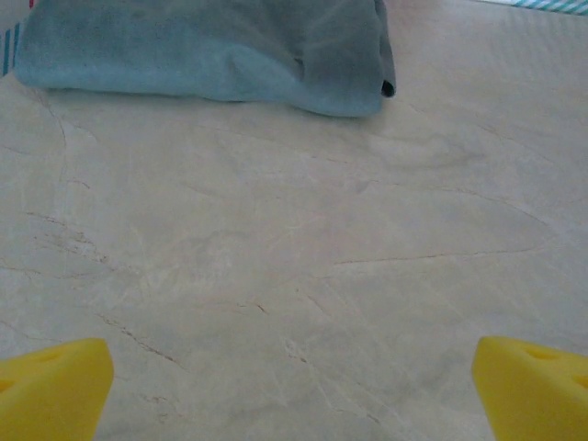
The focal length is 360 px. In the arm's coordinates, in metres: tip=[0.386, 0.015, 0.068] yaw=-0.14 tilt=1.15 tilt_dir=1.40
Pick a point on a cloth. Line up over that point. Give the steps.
Cloth: at (315, 55)
Spot straight below the gripper: (282, 405)
Gap right in the picture ≈ 0.016 m
Gap up in the picture ≈ 0.180 m
Picture right, in the arm's axes = (cos(yaw), sin(yaw)) = (cos(-0.14), sin(-0.14)) = (0.990, -0.140)
Picture up, in the arm's axes = (-sin(yaw), cos(yaw)) = (0.140, 0.990)
Move = gap right · picture right + gap up · picture up = 0.016 · (0.990, -0.140) + 0.180 · (0.140, 0.990) = (0.041, 0.176) m
Goal = tip + move = (0.386, 0.015) + (0.041, 0.176) = (0.427, 0.191) m
Length of the move = √(0.041² + 0.176²) = 0.181 m
Lined up to begin with (within 0.02 m)? 0.181 ≥ 0.02, so no
